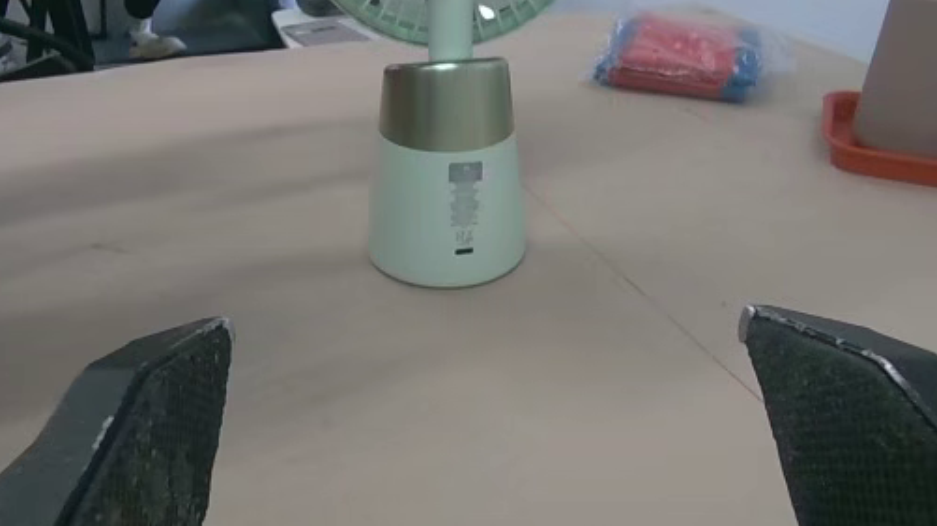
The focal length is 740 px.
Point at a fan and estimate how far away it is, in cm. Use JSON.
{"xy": [455, 58], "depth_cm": 30.6}
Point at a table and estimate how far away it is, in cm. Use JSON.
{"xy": [389, 453], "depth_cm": 25.8}
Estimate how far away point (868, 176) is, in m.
0.44
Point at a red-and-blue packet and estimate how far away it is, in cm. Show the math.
Pixel: (679, 55)
Endpoints: (608, 47), (762, 67)
Size in the image = √((762 − 608)² + (67 − 47)²) = 155 px
True size ≈ 11.5 cm
Distance from the camera = focal length × true size ÷ size in the image = 740 × 11.5 ÷ 155 = 54.9 cm
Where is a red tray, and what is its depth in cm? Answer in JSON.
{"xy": [917, 171], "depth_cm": 42.8}
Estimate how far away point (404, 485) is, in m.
0.25
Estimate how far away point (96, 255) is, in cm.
37.2
